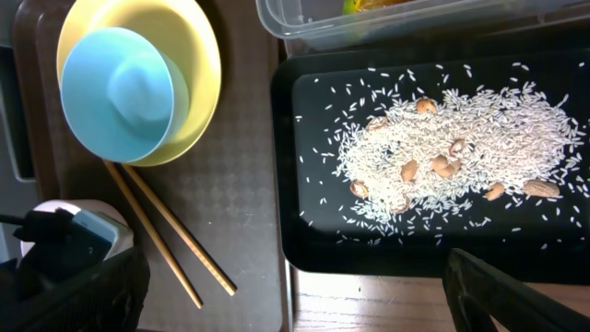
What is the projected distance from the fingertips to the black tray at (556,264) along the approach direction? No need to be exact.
12 centimetres

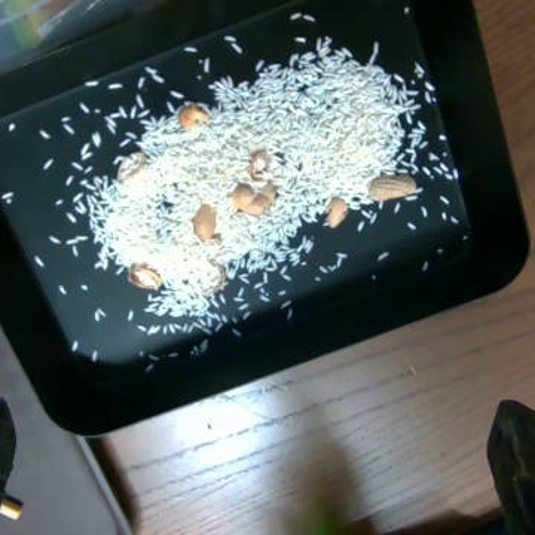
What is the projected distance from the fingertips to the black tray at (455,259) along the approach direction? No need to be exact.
19 centimetres

